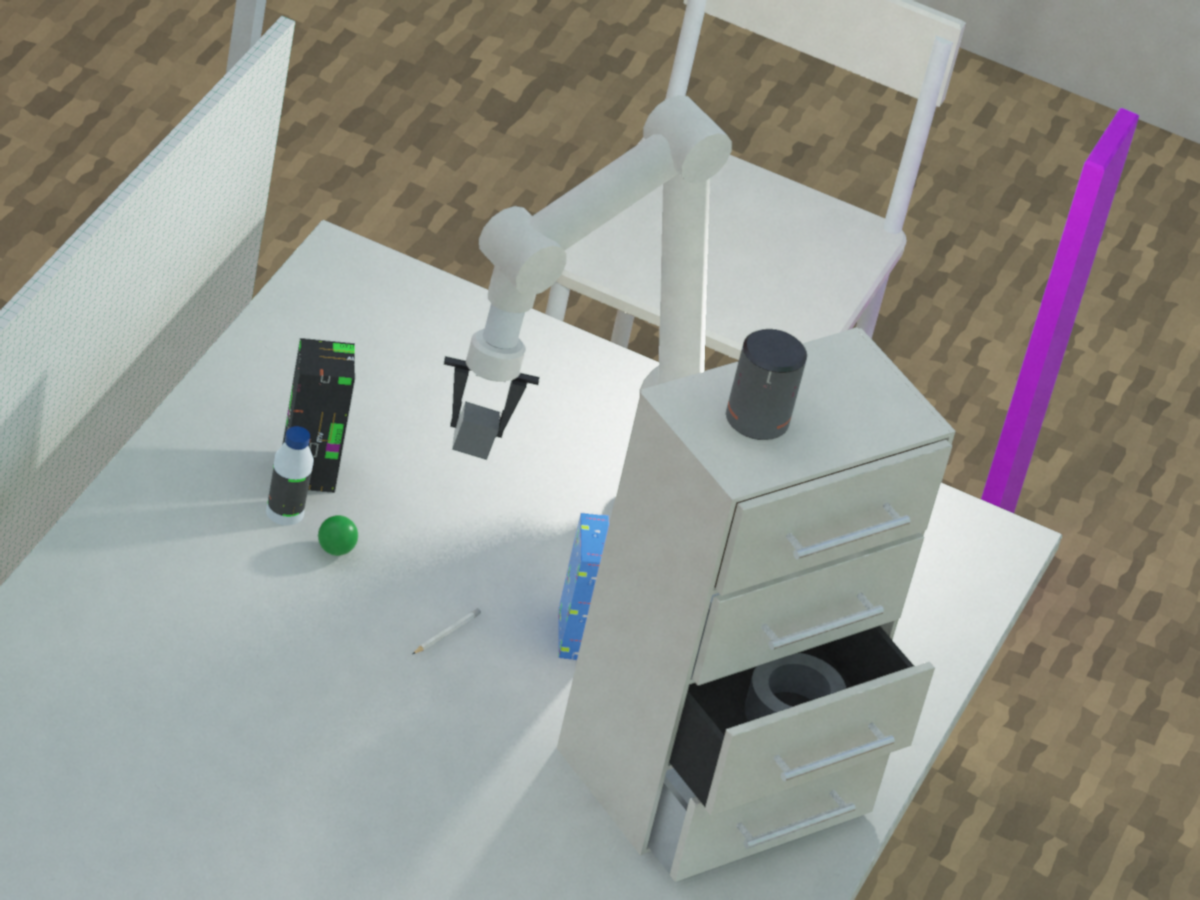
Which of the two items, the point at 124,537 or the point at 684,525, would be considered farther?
the point at 124,537

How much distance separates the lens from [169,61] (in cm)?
749.0

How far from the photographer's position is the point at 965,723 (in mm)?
6614

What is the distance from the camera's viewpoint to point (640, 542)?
16.796ft

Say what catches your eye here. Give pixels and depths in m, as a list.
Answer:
- ball [338, 535]: 5.569 m
- box [322, 404]: 5.588 m

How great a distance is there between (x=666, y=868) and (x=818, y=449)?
0.592m

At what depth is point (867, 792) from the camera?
17.645 feet

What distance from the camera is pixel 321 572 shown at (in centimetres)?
557.6

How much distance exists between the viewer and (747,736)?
200.43 inches

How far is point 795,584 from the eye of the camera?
5084 millimetres

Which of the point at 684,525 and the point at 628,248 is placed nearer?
the point at 684,525

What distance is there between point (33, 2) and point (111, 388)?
6.118ft

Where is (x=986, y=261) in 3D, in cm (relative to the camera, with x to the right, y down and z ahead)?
(65.2, -31.8, 746.5)

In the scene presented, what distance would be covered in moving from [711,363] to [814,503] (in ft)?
7.062

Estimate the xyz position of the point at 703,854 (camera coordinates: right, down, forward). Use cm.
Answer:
(12.3, 48.1, 526.4)

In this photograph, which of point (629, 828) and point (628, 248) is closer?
point (629, 828)

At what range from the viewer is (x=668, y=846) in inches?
207.32

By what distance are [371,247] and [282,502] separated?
1.936ft
